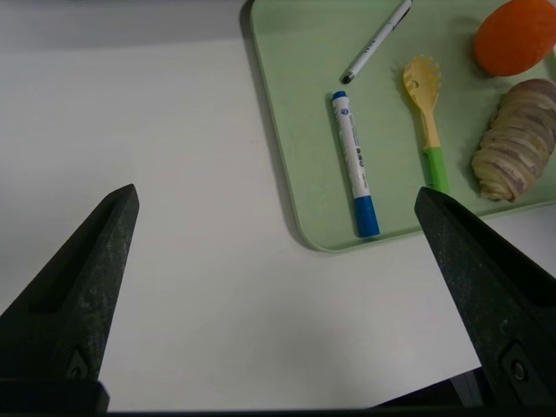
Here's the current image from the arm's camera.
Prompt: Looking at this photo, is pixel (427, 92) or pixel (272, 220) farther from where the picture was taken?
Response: pixel (427, 92)

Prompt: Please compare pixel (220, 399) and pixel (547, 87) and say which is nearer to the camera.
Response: pixel (220, 399)

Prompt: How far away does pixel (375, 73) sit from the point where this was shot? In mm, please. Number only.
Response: 406

